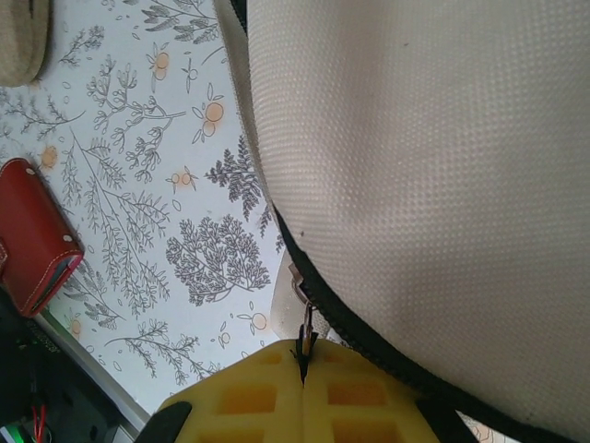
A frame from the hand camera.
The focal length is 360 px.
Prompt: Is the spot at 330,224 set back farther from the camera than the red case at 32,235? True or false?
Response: false

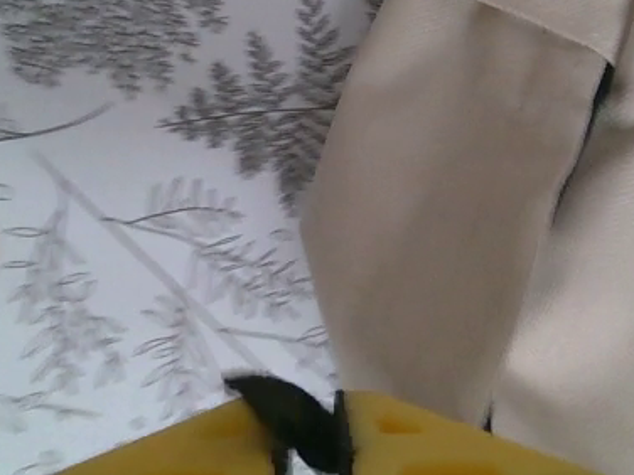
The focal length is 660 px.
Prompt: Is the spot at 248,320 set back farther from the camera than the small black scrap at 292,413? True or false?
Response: true

